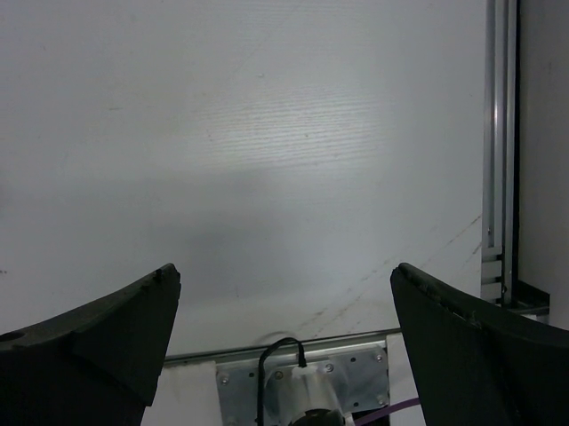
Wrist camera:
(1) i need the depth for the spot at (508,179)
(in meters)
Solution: About 0.416 m.
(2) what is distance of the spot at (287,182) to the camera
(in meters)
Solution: About 0.370 m.
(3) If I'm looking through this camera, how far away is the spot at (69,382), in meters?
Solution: About 0.073 m.
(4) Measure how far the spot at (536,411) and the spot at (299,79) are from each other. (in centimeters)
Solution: About 34.2 cm.
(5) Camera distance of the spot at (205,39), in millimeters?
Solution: About 338 mm.
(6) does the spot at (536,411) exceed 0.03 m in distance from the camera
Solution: Yes.
